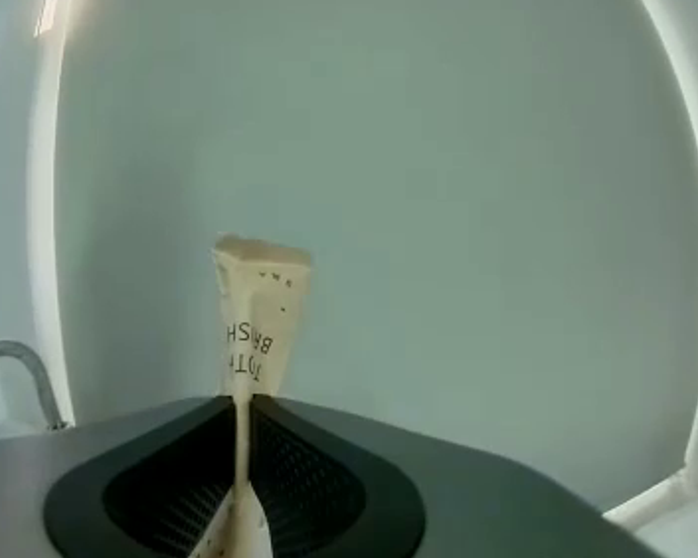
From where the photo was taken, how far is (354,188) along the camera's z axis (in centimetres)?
48.3

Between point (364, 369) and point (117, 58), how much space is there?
83.1 cm

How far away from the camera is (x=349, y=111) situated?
0.472 meters

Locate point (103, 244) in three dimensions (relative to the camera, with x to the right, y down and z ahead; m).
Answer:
(-0.482, -0.063, 0.459)

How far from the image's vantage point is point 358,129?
1.561 feet

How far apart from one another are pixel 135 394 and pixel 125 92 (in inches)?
25.77

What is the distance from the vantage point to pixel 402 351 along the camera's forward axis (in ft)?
1.672

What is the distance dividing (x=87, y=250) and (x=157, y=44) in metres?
0.481

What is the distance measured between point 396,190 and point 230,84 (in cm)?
35.7

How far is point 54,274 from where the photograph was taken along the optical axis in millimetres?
455

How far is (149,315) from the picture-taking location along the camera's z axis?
0.475 meters

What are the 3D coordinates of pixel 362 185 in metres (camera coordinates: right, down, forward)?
(0.026, -0.151, 0.483)

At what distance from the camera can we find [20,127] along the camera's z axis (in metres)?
0.344

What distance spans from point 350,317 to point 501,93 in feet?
1.552

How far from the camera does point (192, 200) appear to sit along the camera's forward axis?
465 mm

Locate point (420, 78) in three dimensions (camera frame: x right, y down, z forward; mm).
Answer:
(143, -339, 475)

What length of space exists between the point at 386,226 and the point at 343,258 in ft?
0.282

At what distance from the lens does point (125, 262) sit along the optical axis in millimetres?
464
